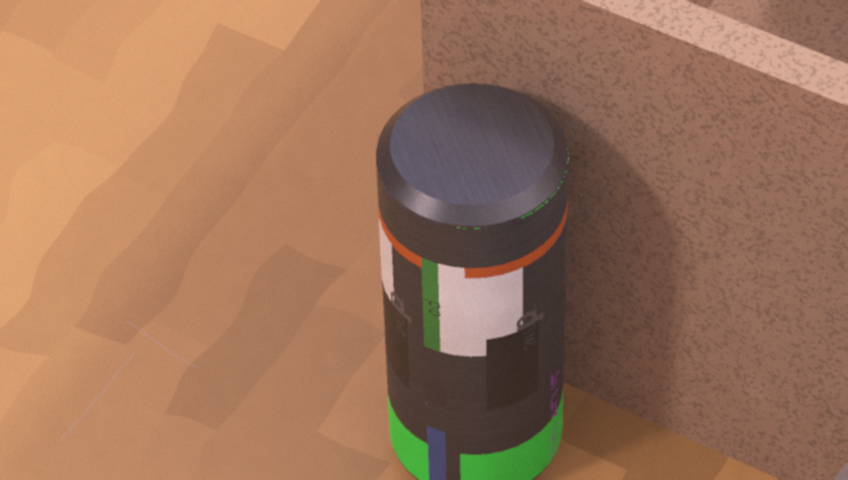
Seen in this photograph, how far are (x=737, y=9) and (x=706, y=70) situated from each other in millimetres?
243

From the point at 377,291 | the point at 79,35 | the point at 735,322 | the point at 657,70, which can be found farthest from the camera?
the point at 79,35

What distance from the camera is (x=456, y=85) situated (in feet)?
2.708

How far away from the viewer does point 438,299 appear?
0.824 m

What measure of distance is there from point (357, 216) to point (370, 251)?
0.052 feet

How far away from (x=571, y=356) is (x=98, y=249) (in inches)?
6.44

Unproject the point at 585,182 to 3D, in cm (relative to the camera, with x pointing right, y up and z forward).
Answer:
(4.6, 1.7, 85.0)

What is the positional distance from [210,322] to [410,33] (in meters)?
0.142

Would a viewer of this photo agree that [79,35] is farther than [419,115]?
Yes

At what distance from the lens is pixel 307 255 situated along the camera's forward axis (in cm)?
96.2

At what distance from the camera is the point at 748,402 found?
88.1 centimetres

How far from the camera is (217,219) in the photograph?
0.973 meters

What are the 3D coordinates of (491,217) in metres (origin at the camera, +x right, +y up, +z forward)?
(0.018, 0.006, 0.797)

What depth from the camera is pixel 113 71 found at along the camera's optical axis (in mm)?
1017

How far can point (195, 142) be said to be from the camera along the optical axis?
0.995 metres

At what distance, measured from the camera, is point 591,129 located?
32.74 inches

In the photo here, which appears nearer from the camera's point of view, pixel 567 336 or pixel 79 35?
pixel 567 336
